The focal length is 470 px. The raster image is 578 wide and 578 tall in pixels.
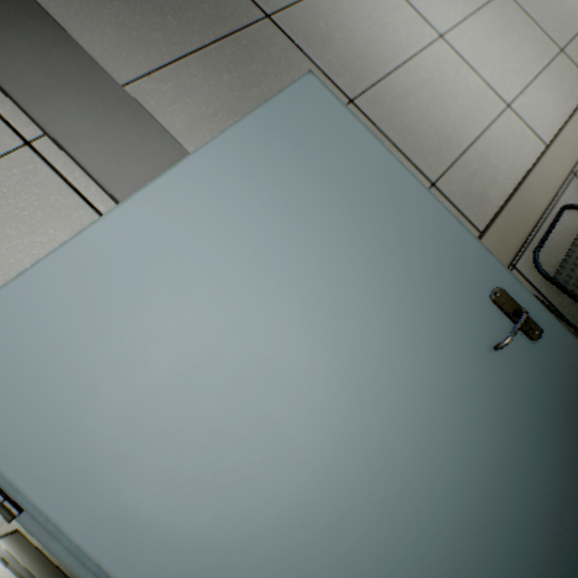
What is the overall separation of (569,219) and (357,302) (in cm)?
145

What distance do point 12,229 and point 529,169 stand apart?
210 cm

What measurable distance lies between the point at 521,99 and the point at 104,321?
2.34 metres

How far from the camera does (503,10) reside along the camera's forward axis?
2689 mm

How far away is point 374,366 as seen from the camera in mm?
1338

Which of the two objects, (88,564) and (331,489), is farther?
(331,489)

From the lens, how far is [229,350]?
1.24 meters

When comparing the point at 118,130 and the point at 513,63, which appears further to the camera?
the point at 513,63

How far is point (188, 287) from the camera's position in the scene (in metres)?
1.26

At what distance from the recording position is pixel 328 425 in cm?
124

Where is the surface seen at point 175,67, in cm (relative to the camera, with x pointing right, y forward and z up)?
(-40, 173, 78)

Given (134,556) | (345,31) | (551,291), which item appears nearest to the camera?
(134,556)

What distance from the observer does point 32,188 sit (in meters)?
1.38

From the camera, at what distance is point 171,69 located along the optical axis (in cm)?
172

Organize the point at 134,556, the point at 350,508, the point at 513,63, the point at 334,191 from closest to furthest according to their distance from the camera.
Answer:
1. the point at 134,556
2. the point at 350,508
3. the point at 334,191
4. the point at 513,63

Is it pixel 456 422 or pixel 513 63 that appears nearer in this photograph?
pixel 456 422

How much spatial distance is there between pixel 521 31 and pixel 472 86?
0.74m

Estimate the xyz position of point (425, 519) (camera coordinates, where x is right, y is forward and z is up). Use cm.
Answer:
(38, 123, -63)

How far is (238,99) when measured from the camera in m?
1.77

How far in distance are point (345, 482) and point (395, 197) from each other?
916 mm

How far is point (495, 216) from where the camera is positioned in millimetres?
1947

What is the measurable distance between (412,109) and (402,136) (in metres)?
0.18

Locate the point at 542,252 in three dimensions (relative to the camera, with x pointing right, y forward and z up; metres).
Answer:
(1.13, 2.03, 0.16)
